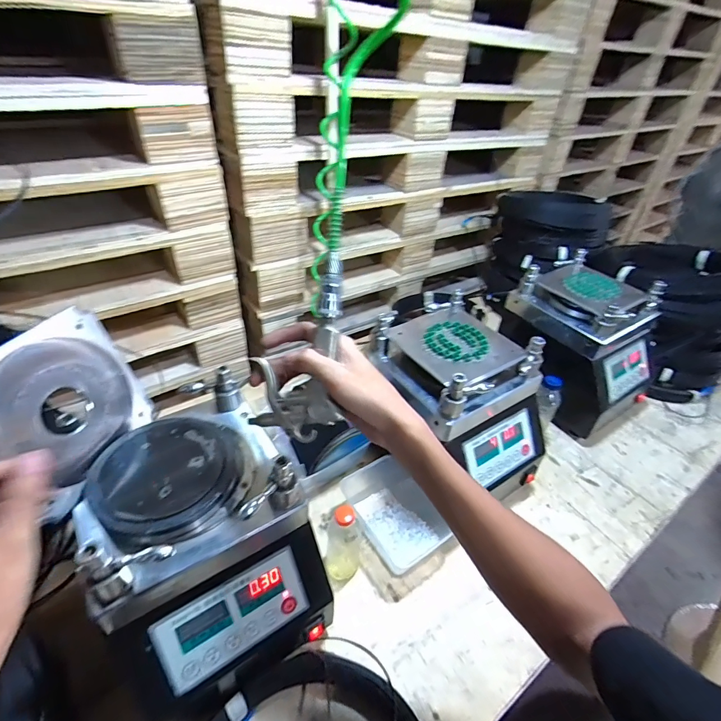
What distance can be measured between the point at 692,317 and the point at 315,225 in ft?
2.81

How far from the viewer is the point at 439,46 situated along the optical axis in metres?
0.90

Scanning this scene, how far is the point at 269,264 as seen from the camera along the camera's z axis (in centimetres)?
94.4

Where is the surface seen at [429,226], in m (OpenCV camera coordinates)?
(0.211, -0.411, 1.225)

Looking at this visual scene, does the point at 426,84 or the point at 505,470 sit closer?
the point at 505,470

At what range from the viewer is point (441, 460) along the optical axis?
1.169 ft

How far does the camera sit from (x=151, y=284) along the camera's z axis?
0.84 meters

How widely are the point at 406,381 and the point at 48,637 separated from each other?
1.791ft

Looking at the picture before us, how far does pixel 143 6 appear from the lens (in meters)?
0.59

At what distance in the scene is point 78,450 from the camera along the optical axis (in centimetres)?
43.1

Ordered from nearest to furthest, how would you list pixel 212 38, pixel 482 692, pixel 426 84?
pixel 482 692, pixel 212 38, pixel 426 84

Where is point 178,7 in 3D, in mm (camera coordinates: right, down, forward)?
(-281, -545, 615)

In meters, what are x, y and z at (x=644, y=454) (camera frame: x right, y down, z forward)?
(0.618, 0.204, 0.868)

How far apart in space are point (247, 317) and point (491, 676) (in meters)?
0.89

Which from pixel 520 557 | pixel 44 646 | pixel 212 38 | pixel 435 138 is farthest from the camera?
pixel 435 138

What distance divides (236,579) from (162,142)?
28.01 inches

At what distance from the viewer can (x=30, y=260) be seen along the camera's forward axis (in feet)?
2.19

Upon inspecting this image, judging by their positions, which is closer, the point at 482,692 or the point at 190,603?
the point at 190,603

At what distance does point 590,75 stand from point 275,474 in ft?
4.71

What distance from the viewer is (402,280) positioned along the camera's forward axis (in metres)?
1.26

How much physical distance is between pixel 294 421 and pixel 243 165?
631mm

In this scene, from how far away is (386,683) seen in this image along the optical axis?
1.588ft
